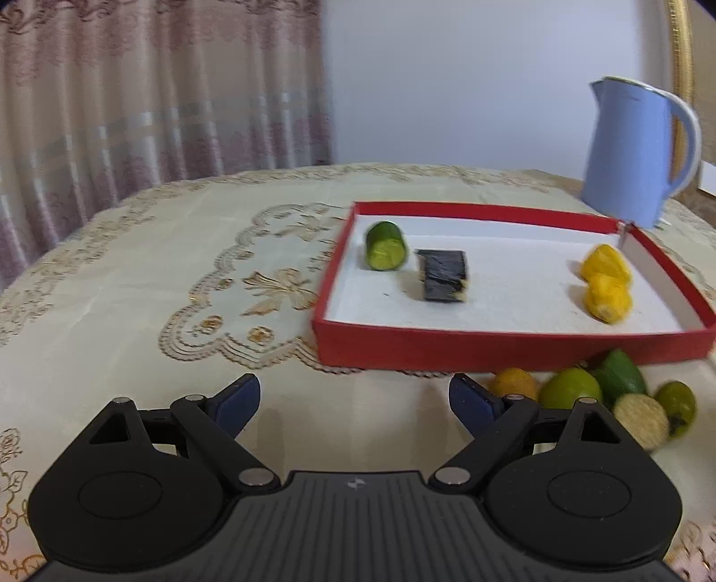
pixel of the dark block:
(443, 274)
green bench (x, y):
green bench not found
